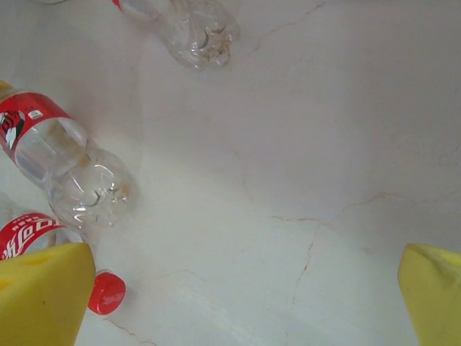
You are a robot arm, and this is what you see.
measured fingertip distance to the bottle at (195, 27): 22.6 centimetres
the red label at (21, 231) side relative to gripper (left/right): left
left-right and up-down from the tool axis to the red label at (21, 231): left 19.9 centimetres, down 13.1 centimetres
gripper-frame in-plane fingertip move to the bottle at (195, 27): left 4.2 centimetres, up 3.3 centimetres
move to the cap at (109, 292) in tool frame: left 10.9 centimetres, down 15.6 centimetres, forward 11.4 centimetres
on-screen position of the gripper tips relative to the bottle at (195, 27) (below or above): below
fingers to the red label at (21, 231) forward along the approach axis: 15.6 centimetres
